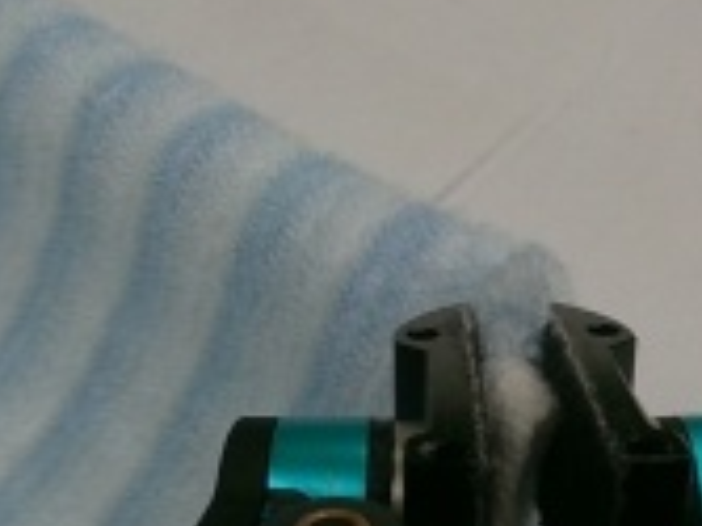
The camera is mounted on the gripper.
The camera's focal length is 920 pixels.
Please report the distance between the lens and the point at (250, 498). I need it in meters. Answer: Approximately 0.076 meters.
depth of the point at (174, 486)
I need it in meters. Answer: Approximately 0.132 meters.
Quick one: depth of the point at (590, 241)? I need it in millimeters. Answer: Approximately 174 millimeters.
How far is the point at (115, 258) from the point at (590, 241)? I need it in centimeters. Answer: Approximately 8.7 centimeters.
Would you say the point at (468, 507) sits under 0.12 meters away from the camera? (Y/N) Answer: Y.
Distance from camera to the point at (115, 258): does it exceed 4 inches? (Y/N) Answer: Y.
